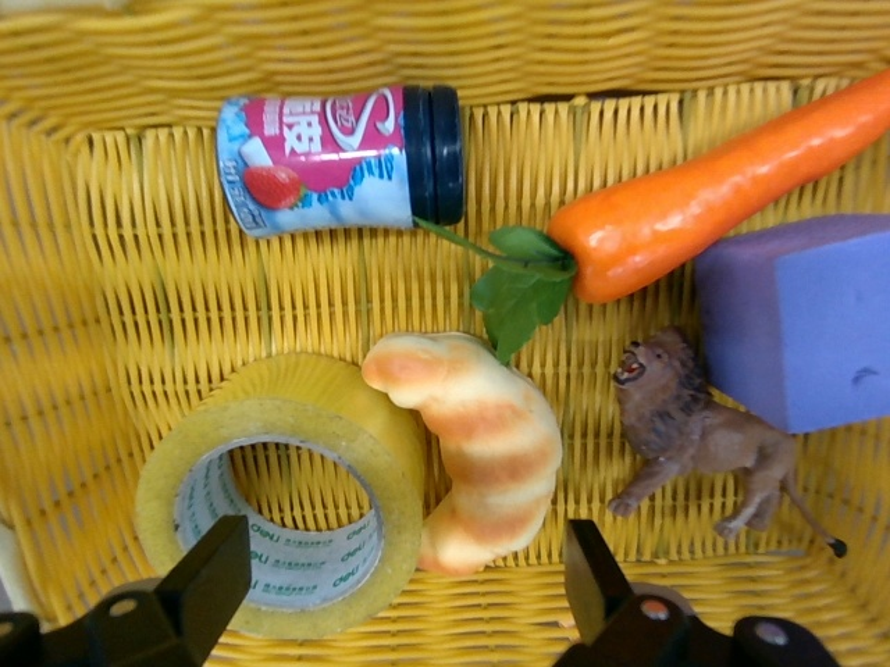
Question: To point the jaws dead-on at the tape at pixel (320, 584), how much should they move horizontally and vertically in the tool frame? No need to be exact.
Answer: 4 cm to the left / 5 cm down.

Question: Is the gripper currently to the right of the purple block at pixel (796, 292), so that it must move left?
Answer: No.

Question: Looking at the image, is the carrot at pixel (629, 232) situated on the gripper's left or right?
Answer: Right.

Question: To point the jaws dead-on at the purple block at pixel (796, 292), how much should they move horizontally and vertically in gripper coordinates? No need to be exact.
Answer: 12 cm to the right / 7 cm up.

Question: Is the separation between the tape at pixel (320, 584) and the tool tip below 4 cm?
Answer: No.

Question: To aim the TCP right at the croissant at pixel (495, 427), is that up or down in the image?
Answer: Up.

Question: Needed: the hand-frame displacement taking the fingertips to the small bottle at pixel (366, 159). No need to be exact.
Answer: 1 cm to the left / 11 cm up / 2 cm forward.

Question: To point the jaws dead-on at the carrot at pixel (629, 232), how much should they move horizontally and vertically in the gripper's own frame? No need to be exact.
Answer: 7 cm to the right / 9 cm up.

